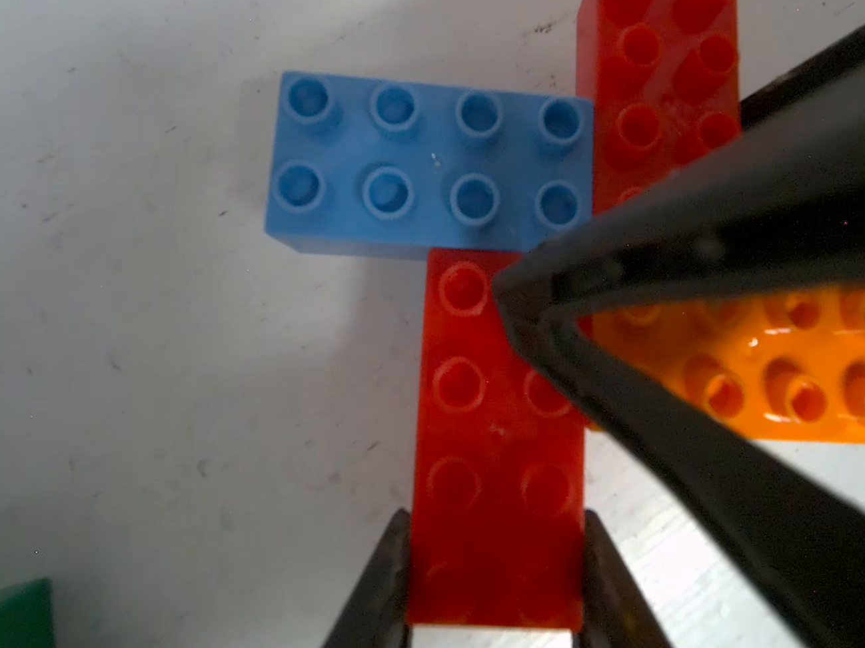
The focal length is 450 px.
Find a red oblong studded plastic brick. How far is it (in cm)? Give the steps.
Location: (497, 520)
Edges: (417, 435), (582, 443)
Apparent size = √((582 − 417)² + (443 − 435)²) = 165 px
True size ≈ 3.1 cm
Depth = focal length × true size ÷ apparent size = 450 × 3.1 ÷ 165 = 8.5 cm
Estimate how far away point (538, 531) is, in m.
0.08
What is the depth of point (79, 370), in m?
0.12
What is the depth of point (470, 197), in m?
0.09
